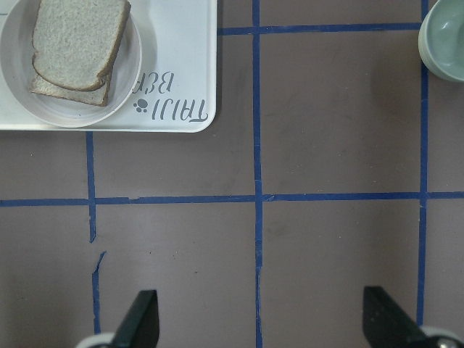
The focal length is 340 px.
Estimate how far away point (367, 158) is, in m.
0.48
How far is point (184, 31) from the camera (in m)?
0.48
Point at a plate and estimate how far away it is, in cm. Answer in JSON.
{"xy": [60, 112], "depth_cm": 49.1}
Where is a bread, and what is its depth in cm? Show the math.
Position in the image: (77, 32)
Edges: (32, 45), (119, 45)
Span in the image = 119 - 32 = 87 px
Actual span ≈ 11.2 cm
Depth = focal length × actual span / span in the image = 340 × 11.2 / 87 = 43.8 cm
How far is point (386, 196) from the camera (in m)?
0.49
